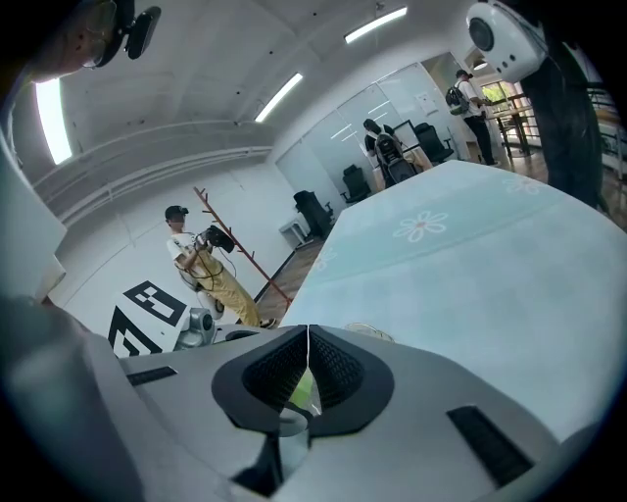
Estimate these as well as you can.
Q1. In terms of depth, which comes first from the camera: the surface at (433,290) or the surface at (302,114)? Answer in a sentence.
A1. The surface at (433,290) is closer to the camera.

Q2. Would you say the surface at (333,162) lies more than 400 centimetres from where the camera is? Yes or no?
A2. No.

Q3. how far away is the surface at (194,148) from the camera in this shot
Round it. Tell me briefly.
A3. Looks like 211 centimetres.

Q4. From this vantage point, how far off is the surface at (213,174)? Round it. Answer in a sentence.
A4. Its depth is about 258 centimetres.

